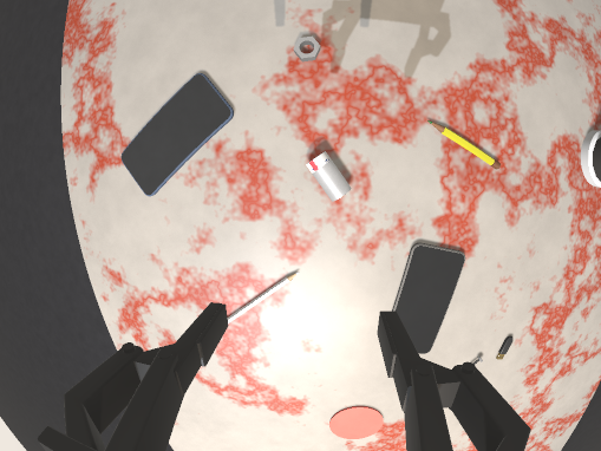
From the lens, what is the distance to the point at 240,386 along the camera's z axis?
16.53 inches

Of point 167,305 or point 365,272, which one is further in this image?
point 167,305

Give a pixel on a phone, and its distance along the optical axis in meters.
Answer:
(428, 292), 0.352 meters

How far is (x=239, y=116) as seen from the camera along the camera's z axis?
327 mm

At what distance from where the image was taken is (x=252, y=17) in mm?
297

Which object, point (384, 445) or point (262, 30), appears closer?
point (262, 30)

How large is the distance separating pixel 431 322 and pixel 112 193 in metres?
0.470

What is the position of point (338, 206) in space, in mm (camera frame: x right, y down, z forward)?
(43, -23, 343)

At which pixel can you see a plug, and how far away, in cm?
(504, 347), 36.7 cm

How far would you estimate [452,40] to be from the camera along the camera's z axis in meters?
0.284

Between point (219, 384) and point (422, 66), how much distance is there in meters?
0.530

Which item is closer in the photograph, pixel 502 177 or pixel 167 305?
pixel 502 177

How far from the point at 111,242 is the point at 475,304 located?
52.6 centimetres

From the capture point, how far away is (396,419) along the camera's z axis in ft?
1.380

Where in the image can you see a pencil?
(261, 298)

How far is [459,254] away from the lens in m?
0.337

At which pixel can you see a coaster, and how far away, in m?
(355,422), 0.420 m

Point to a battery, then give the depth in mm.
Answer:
[328, 176], 311 mm

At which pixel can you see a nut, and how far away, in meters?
(304,43), 0.295 meters

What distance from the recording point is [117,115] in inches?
13.18

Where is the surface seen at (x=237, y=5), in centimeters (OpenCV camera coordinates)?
(-8.3, -26.7, 29.4)

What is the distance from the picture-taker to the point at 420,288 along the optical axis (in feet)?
1.153

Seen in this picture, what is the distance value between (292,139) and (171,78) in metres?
0.175
